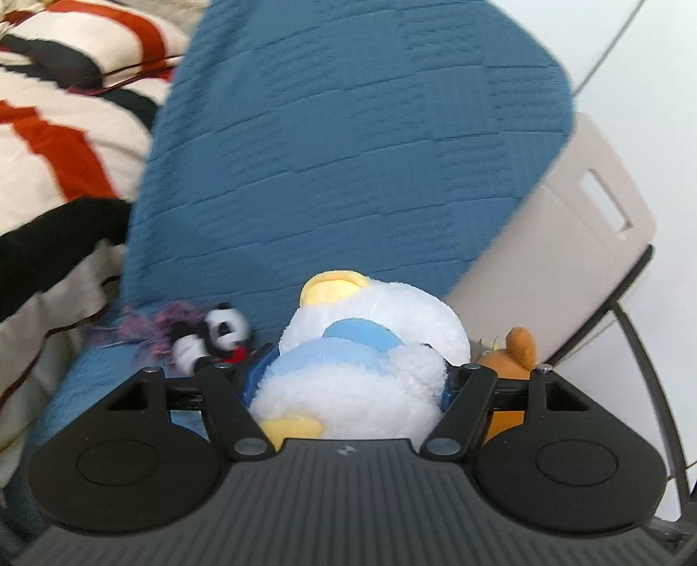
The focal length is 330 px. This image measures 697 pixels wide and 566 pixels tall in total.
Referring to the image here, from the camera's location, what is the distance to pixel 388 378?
98 millimetres

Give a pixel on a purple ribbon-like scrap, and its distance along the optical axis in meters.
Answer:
(148,327), 0.382 meters

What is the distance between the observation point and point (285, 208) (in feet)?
0.946

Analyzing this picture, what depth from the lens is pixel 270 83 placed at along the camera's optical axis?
0.750ft

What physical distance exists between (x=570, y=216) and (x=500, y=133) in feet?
0.688

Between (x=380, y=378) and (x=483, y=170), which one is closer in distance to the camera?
(x=380, y=378)

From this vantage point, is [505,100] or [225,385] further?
[505,100]

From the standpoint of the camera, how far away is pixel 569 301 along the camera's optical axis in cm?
44.9

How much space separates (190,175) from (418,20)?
0.818 feet

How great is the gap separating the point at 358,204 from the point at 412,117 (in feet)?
0.297

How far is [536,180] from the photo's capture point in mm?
245

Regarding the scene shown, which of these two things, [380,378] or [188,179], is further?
[188,179]

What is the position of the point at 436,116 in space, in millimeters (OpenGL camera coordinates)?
(71, 140, -233)

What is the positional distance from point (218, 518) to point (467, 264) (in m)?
0.293

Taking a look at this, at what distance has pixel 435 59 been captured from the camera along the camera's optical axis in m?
0.207

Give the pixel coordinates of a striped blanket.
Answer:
[57, 153]

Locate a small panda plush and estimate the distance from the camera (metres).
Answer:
(222, 331), 0.353 metres

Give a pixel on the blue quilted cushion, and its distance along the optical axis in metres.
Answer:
(349, 153), 0.257 metres

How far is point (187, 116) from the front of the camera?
242 millimetres

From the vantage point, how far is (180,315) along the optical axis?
36.4cm

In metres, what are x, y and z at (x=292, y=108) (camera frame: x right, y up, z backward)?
(-0.049, 0.151, -0.240)
